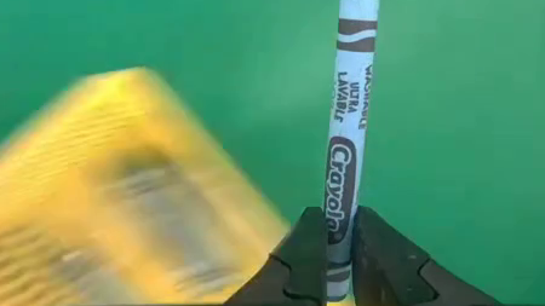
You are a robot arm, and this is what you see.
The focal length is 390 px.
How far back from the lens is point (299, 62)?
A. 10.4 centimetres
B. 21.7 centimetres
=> B.
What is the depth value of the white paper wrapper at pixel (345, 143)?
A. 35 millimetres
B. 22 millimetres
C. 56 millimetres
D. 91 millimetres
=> D.
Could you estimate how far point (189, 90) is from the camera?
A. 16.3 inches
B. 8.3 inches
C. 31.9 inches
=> B.
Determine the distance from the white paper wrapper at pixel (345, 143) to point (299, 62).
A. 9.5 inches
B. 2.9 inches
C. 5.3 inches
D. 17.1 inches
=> C.
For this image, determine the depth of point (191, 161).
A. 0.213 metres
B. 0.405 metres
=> A.
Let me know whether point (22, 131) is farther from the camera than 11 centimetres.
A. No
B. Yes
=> B.
